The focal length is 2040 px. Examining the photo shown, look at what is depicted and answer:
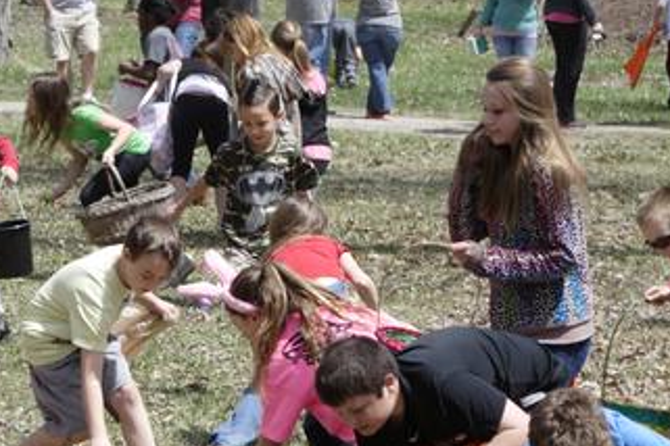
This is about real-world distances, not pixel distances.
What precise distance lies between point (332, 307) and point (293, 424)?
477 mm

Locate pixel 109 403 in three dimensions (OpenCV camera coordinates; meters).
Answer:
(-0.85, 0.69, 7.80)

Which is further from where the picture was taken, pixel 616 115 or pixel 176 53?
pixel 616 115

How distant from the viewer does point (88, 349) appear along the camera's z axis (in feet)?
24.6

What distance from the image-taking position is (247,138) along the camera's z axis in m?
9.49

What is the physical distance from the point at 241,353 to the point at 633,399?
82.9 inches

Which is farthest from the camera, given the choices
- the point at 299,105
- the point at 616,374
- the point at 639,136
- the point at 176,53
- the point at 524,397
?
the point at 639,136

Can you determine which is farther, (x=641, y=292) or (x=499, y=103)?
(x=641, y=292)

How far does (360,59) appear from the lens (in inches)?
954

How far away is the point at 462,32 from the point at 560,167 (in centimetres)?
2330

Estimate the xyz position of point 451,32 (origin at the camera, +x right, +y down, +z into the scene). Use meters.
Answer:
(1.84, -3.00, 32.23)

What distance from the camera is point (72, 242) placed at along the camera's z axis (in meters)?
13.4

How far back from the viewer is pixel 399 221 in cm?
1413

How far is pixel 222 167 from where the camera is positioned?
31.3 feet

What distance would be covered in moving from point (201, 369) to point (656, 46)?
19.0 metres

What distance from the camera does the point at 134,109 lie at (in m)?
13.5

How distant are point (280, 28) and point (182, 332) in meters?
2.02

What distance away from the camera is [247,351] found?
10.5m

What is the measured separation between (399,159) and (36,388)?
9.62 meters

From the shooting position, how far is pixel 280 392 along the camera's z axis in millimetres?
6799

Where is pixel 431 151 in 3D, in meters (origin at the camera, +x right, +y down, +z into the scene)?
(0.84, -0.63, 17.80)

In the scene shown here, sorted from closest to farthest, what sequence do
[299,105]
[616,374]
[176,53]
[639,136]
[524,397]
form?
[524,397] → [616,374] → [299,105] → [176,53] → [639,136]

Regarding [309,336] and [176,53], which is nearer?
[309,336]
